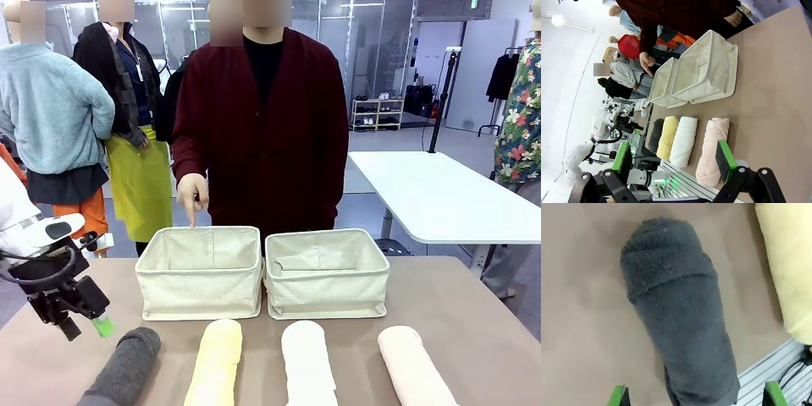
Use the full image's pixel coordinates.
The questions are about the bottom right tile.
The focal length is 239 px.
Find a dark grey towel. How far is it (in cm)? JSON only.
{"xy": [677, 313], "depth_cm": 19.0}
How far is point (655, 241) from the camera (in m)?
0.17
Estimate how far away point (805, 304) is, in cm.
26.7
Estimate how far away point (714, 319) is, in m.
0.21
